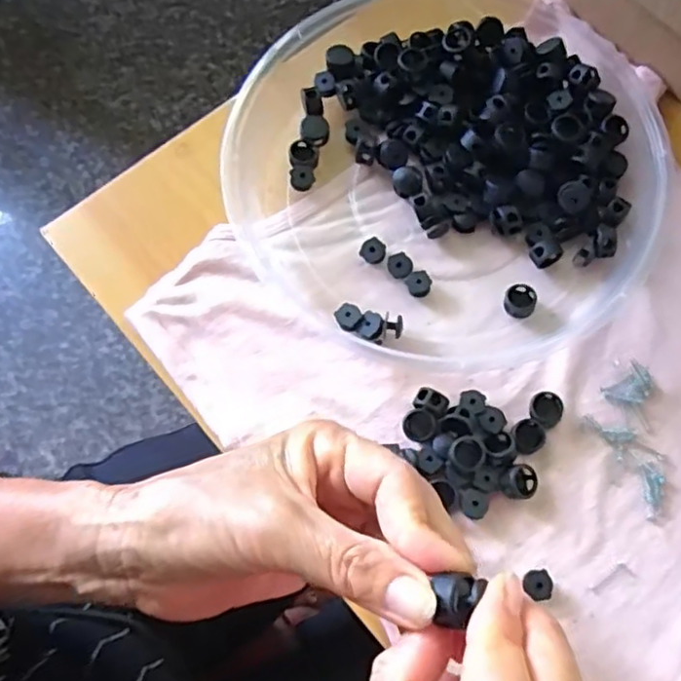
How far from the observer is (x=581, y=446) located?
322 mm

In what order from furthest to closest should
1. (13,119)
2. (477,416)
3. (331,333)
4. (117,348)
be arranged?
1. (13,119)
2. (117,348)
3. (331,333)
4. (477,416)

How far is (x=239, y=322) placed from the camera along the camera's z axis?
1.169 feet

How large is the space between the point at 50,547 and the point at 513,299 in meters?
0.238

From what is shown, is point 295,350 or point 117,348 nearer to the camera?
point 295,350

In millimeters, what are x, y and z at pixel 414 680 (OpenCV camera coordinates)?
(23, 104, 199)

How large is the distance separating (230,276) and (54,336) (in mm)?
656

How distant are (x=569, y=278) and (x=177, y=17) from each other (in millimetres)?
1002

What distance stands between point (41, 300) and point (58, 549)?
0.774 meters

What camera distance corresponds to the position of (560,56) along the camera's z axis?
1.198ft

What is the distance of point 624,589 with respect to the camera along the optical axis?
11.79 inches

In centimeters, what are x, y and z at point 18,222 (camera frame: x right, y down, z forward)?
(-45.4, -16.9, 99.6)

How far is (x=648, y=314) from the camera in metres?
0.338

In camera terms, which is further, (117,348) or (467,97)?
(117,348)

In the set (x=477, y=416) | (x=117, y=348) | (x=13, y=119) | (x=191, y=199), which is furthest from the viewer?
(x=13, y=119)

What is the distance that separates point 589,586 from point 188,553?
190 millimetres

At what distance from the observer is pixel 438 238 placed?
36.6 cm

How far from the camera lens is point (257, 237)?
14.92 inches

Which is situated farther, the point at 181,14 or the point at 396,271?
the point at 181,14

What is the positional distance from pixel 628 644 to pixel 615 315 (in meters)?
0.164

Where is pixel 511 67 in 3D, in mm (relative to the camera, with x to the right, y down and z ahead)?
(100, -159, 370)

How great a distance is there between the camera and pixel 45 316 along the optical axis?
946mm

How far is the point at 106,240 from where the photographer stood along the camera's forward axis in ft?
1.271
